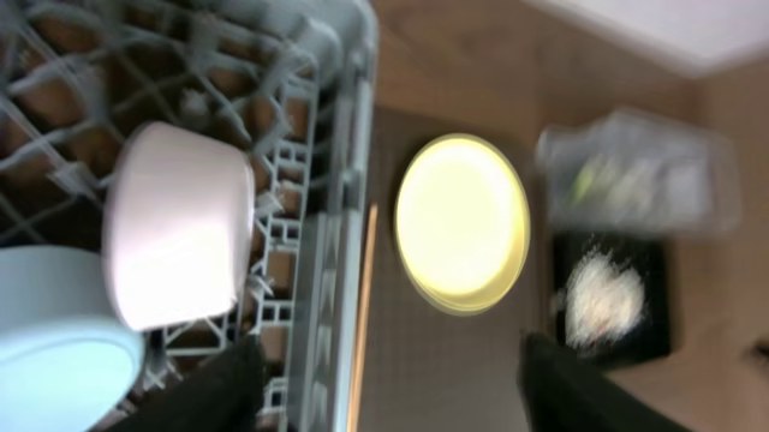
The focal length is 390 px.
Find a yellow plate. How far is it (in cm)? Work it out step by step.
Location: (460, 208)
Endpoints: (462, 135), (462, 313)
Size in the image = 313 - 135 = 178 px
Real size ≈ 19.7 cm
Distance from the camera = focal length · real size / size in the image = 390 · 19.7 / 178 = 43.2 cm
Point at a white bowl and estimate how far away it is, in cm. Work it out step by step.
Location: (180, 202)
Endpoints: (168, 324), (188, 132)
Size in the image = √((188 - 168)² + (324 - 132)²) = 193 px
Real size ≈ 10.7 cm
Distance from the camera = focal length · real size / size in the image = 390 · 10.7 / 193 = 21.6 cm
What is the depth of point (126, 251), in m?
0.18
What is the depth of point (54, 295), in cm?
18.3
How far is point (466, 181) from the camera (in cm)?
44.6
